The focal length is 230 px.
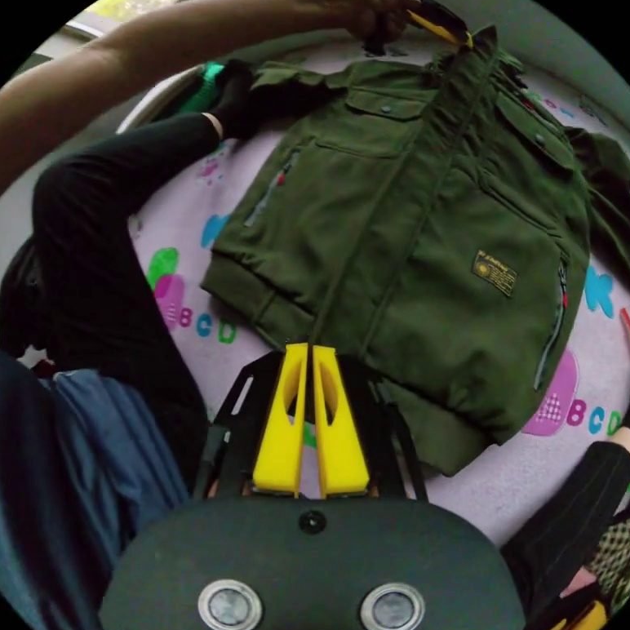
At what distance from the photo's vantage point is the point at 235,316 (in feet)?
1.052

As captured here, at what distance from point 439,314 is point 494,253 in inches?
3.87

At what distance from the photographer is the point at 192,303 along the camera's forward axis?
355 millimetres

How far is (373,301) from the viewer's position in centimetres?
23.9

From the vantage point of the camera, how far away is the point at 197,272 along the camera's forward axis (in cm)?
36.6

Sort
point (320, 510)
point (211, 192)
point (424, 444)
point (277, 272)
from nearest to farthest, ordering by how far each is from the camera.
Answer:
1. point (320, 510)
2. point (424, 444)
3. point (277, 272)
4. point (211, 192)

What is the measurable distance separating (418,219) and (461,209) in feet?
0.189

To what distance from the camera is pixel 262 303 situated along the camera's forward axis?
28.0 cm

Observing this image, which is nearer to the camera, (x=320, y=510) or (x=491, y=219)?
(x=320, y=510)

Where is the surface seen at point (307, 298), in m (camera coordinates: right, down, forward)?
(-0.009, -0.019, 0.262)

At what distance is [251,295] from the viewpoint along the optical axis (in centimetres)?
28.4

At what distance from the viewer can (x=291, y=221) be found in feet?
0.962

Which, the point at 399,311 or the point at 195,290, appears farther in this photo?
the point at 195,290

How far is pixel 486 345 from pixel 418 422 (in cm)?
10.6

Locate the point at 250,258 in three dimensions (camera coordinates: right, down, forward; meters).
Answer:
(-0.086, -0.076, 0.293)

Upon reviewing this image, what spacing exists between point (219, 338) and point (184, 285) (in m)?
0.137

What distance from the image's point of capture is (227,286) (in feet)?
0.955

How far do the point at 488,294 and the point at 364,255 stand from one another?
141 millimetres

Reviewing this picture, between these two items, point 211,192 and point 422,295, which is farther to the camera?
point 211,192

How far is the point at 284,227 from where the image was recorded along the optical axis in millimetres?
297

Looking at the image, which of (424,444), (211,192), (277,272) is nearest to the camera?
(424,444)

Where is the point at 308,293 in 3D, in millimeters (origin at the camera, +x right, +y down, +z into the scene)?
(-8, -25, 262)

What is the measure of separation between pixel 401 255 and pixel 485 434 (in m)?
0.216
